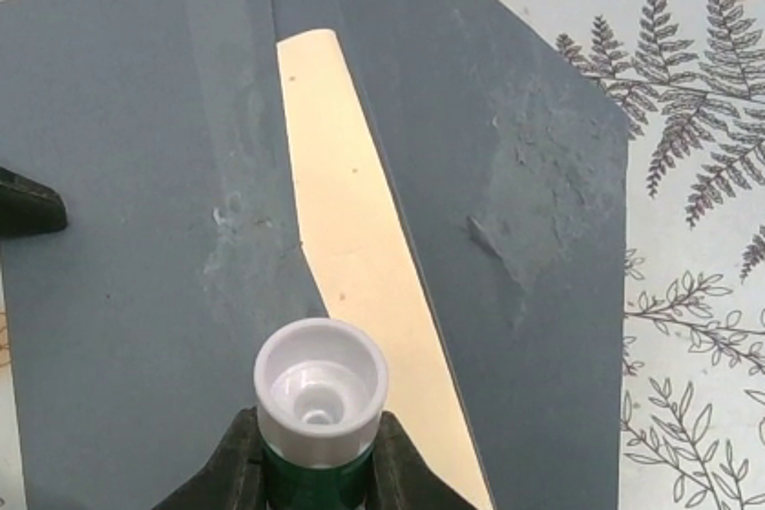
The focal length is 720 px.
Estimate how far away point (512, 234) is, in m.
0.172
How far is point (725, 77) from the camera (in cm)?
19.5
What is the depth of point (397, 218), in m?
0.189
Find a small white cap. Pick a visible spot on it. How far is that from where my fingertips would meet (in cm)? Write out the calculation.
Where the fingertips would meet: pixel (322, 429), depth ≈ 14.9 cm
Small white cap: pixel (322, 375), depth ≈ 10.7 cm
Ahead = object depth − fingertip depth = 10.7 − 14.9 = -4.2 cm
Right of the fingertips ≈ 0.0 cm
Down from the fingertips ≈ -1.3 cm
Distance = √(ahead² + right² + down²) = √((-4.2)² + 0.0² + (-1.3)²) = 4.4 cm
